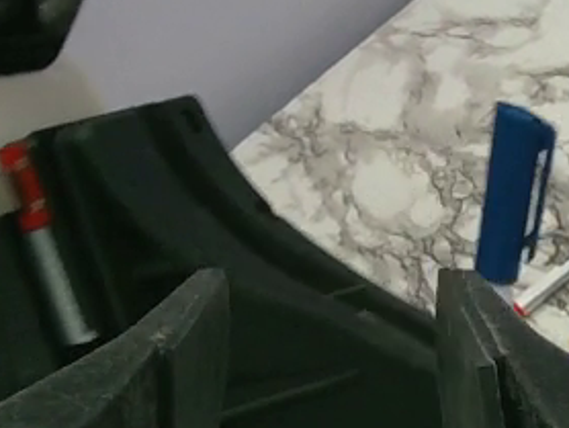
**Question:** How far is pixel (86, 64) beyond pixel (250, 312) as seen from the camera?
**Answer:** I'd say 49.0 centimetres.

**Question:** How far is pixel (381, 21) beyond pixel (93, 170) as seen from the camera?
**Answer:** I'd say 59.5 centimetres.

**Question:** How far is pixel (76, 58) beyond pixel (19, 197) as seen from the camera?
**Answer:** I'd say 48.9 centimetres.

